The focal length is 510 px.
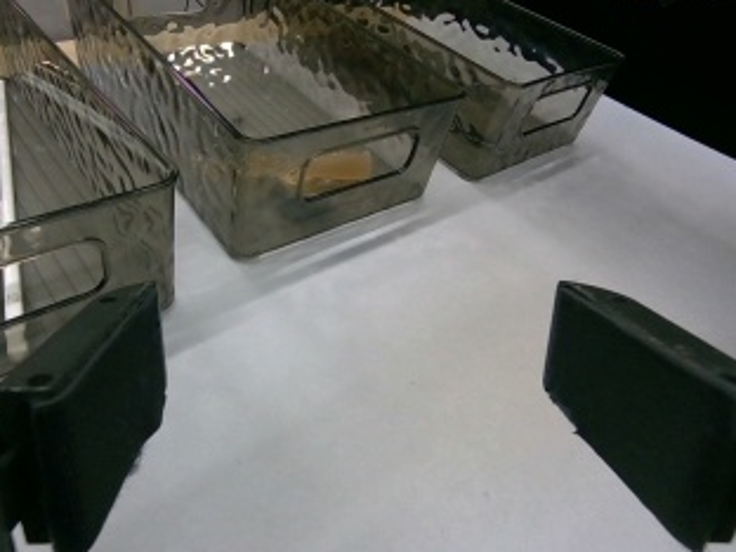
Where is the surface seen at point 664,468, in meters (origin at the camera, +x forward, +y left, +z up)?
(0.077, -0.042, -0.027)

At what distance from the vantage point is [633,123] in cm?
53.2

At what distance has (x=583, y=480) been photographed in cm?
23.2

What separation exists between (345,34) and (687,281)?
0.287 meters

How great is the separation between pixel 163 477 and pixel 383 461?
0.088m

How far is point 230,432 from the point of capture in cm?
20.6

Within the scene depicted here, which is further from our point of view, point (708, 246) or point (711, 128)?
point (711, 128)

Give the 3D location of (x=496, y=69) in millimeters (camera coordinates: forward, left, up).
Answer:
(502, -121, 198)

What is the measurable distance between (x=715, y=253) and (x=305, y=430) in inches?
13.22

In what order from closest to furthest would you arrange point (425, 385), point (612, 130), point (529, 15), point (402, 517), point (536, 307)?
point (402, 517), point (425, 385), point (536, 307), point (529, 15), point (612, 130)

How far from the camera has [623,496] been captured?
23.1 centimetres

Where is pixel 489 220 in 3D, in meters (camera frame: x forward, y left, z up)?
(0.358, -0.081, 0.038)

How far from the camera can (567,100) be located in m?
0.403

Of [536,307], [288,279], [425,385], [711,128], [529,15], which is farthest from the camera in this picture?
[711,128]

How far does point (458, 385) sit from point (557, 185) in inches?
8.90

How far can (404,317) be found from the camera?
0.276 metres

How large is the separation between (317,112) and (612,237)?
0.237m

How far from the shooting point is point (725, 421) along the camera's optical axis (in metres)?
0.067

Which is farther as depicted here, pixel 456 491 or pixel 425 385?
pixel 425 385

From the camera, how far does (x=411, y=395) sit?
9.50 inches

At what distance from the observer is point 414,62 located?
12.93 inches

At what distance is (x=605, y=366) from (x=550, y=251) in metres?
0.275
